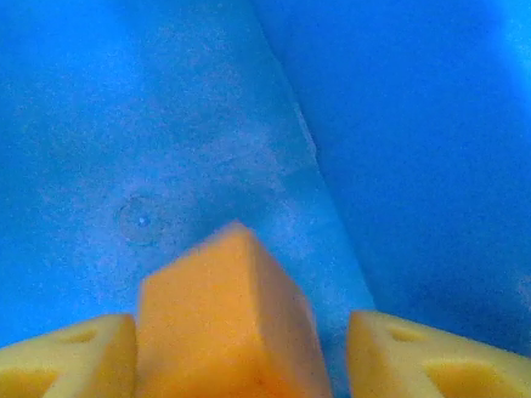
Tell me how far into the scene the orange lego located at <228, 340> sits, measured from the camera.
Roughly 8.8 centimeters
